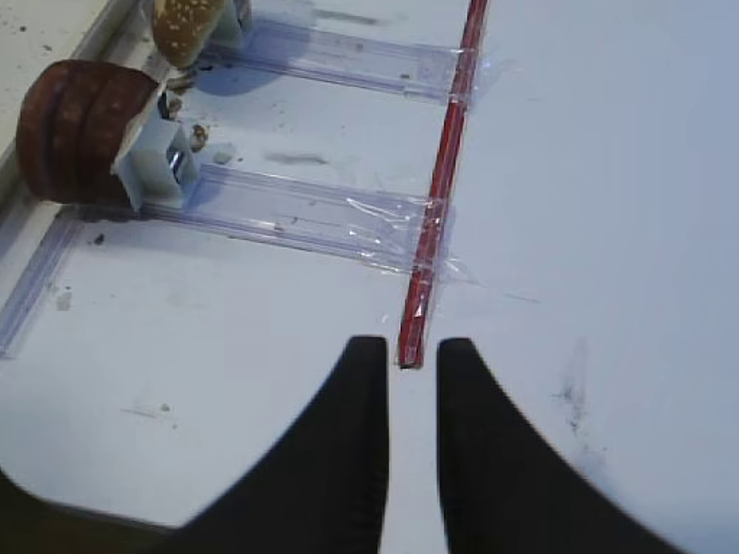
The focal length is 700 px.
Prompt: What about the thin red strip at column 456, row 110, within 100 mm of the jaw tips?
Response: nope

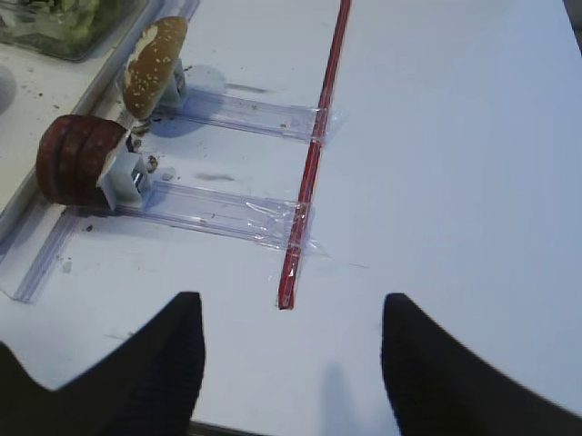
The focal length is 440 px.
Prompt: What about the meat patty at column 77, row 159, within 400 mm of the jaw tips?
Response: yep

